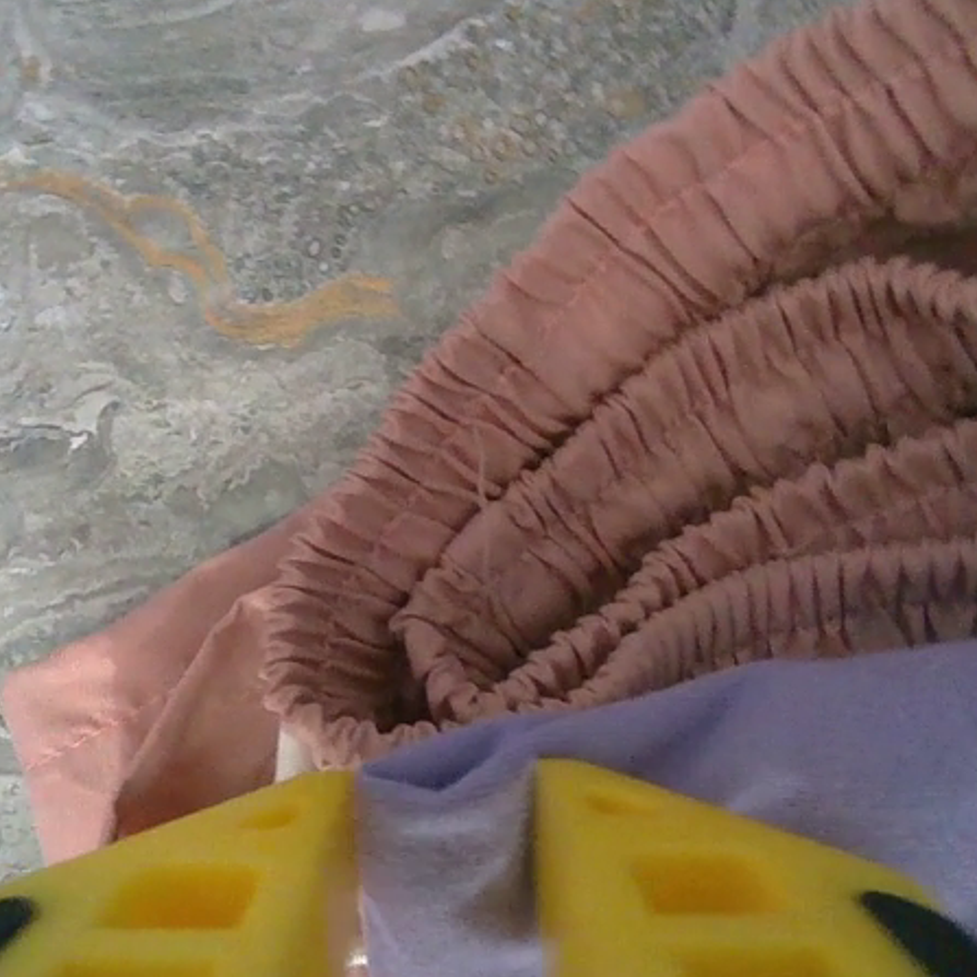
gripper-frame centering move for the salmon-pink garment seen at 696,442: 1.2 in to the right, 1.2 in up
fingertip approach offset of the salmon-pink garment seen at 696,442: 1.1 in
